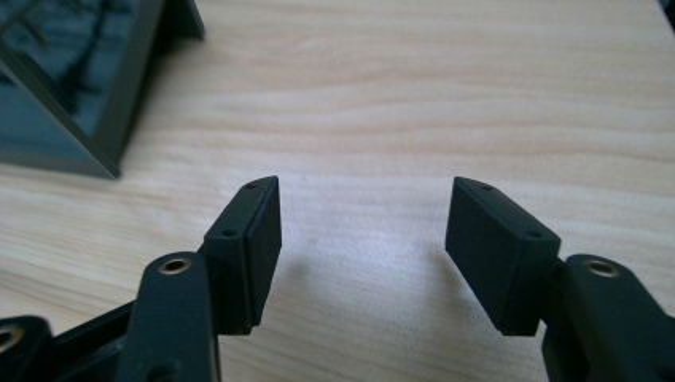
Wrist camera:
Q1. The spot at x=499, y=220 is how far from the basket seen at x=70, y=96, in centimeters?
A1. Approximately 15.1 cm.

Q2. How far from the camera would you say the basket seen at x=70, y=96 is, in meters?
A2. Approximately 0.129 m.

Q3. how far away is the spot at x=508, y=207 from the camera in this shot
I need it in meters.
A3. Approximately 0.079 m.

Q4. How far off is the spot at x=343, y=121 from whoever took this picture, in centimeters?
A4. Approximately 14.3 cm.

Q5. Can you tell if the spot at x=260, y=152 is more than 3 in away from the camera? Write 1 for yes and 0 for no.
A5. 1

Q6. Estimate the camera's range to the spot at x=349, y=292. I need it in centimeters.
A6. Approximately 10.6 cm.

